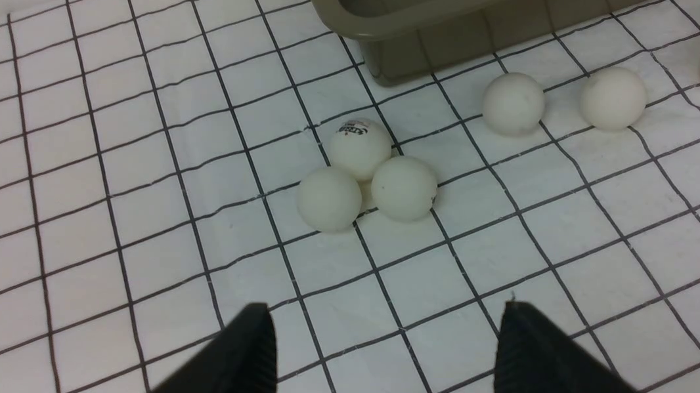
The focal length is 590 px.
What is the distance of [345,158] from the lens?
0.360 metres

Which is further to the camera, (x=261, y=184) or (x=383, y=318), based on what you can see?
(x=261, y=184)

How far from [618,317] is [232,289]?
22.2 centimetres

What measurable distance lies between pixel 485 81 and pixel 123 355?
29.3cm

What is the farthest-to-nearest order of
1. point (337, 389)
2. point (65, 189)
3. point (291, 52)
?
point (291, 52)
point (65, 189)
point (337, 389)

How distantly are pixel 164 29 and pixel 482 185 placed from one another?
0.278 m

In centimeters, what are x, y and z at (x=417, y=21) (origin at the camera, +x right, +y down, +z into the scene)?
(3.8, -9.8, 33.0)

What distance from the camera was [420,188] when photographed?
342 millimetres

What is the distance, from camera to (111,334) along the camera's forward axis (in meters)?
0.349

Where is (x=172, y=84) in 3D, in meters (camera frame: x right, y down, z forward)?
(-0.130, -0.083, 0.442)

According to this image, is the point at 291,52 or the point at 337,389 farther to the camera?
the point at 291,52

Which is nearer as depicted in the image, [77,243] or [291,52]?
[77,243]

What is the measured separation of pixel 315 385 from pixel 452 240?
116mm

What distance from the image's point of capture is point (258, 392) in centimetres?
10.4

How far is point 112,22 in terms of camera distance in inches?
18.88

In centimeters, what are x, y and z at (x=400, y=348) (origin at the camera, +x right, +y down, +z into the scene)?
(2.8, 8.5, 32.9)

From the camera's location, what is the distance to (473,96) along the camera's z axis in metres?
0.412

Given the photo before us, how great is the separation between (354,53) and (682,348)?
11.31 inches

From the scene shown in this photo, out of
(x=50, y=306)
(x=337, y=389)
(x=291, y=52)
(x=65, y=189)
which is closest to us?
(x=337, y=389)

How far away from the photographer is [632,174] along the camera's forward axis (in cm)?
36.9

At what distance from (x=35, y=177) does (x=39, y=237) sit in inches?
1.90

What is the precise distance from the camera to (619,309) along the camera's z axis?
0.329m

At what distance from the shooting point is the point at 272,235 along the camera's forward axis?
0.371 meters
